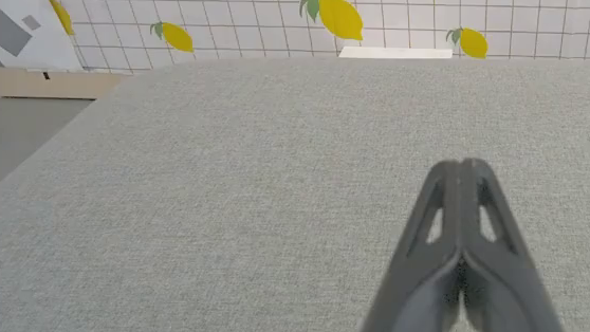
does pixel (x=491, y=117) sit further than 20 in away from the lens no
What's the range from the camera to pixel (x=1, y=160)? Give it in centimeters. Roughly 122.6 cm.
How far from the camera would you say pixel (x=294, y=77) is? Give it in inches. About 19.0 in from the camera.
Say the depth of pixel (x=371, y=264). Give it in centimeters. Close to 27.8 cm.
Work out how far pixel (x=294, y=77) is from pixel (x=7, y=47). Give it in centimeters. Just about 104.5 cm.
